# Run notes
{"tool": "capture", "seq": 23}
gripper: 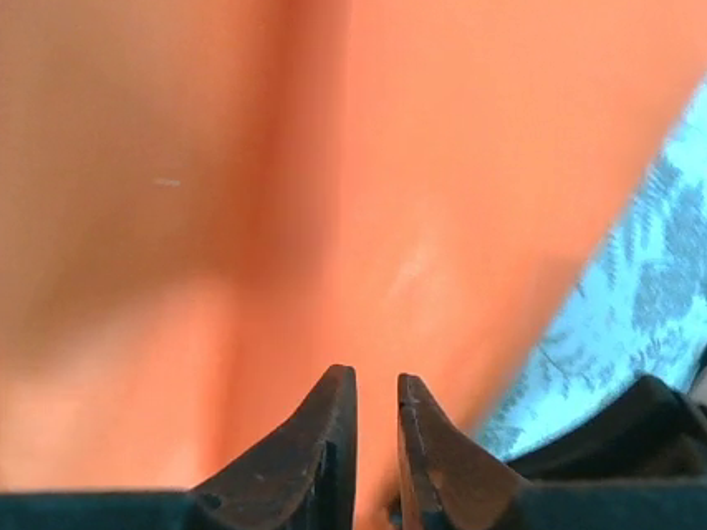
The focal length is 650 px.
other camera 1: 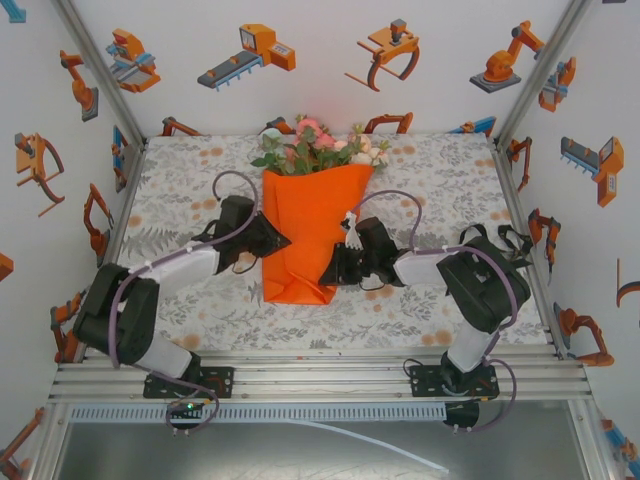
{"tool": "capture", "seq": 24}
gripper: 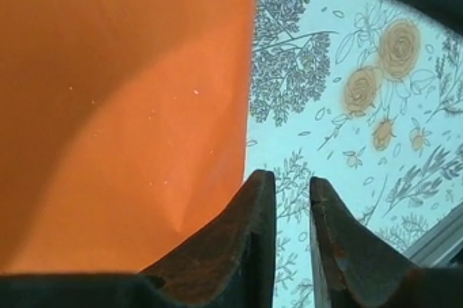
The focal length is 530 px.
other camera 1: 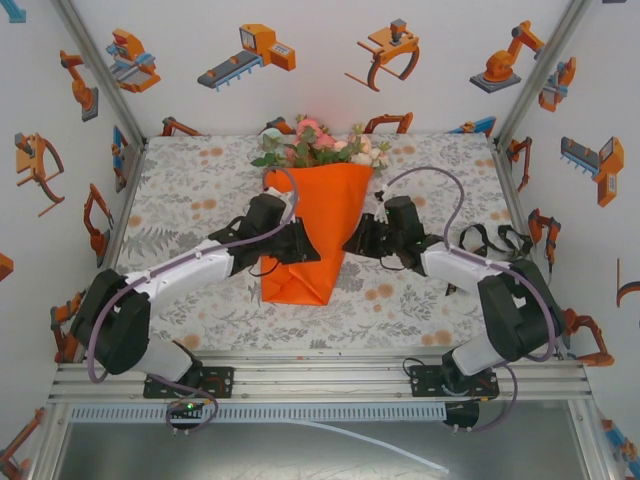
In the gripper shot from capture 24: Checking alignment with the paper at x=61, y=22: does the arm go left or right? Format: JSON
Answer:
{"answer": "left"}
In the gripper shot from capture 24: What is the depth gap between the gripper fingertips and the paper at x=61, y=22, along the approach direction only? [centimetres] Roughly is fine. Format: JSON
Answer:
{"answer_cm": 6}
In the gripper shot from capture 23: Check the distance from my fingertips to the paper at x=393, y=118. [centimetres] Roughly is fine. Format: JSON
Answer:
{"answer_cm": 9}
